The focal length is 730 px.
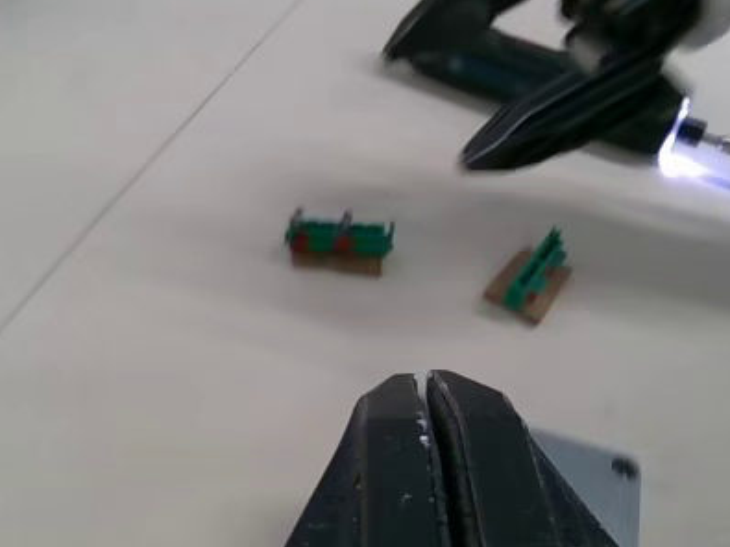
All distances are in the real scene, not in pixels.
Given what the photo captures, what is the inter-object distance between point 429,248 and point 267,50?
0.200m

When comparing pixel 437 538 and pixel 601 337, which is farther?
pixel 601 337

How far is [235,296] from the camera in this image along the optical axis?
298 mm

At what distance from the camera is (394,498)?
0.065 m

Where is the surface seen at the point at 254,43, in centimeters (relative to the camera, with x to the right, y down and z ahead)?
(-7.0, -14.4, 46.5)

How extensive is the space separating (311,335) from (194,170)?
0.121 m

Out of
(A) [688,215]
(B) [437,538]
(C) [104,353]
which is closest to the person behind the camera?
(B) [437,538]

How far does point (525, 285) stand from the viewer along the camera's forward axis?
30.1cm

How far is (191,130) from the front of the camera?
15.19 inches

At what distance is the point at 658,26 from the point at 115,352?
0.237 metres

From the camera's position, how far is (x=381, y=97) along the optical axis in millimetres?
428

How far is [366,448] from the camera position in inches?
2.79

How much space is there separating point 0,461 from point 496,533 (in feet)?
0.710

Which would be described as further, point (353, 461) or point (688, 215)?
point (688, 215)

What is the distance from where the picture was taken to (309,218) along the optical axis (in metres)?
0.315

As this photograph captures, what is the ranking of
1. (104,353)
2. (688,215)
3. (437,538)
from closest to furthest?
(437,538) → (104,353) → (688,215)

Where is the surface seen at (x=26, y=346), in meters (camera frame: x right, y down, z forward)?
(-0.127, 0.027, 0.267)

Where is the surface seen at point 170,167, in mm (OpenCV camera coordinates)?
(-96, -52, 360)

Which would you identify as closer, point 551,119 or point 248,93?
point 551,119

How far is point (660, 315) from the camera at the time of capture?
31.9 cm

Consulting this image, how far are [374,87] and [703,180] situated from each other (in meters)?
0.193

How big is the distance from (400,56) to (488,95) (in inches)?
2.43

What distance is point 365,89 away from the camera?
1.418ft
